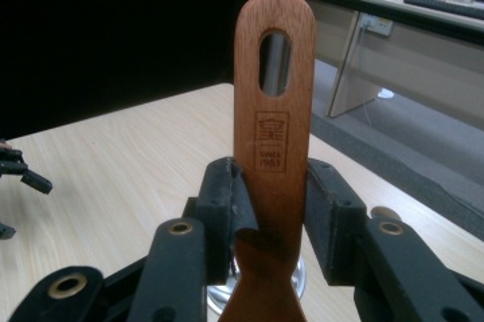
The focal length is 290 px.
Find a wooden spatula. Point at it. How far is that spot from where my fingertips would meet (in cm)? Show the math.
Where the fingertips would meet: pixel (263, 177), depth ≈ 11.2 cm
Wooden spatula: pixel (270, 117), depth ≈ 9.0 cm
Forward = object depth − fingertip depth = 9.0 − 11.2 = -2.2 cm
Right of the fingertips ≈ 0.1 cm
Down from the fingertips ≈ -2.0 cm
Straight-line distance = √(forward² + right² + down²) = √((-2.2)² + 0.1² + (-2.0)²) = 3.0 cm
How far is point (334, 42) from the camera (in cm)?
167.2
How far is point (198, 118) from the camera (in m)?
0.66
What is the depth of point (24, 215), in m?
0.43
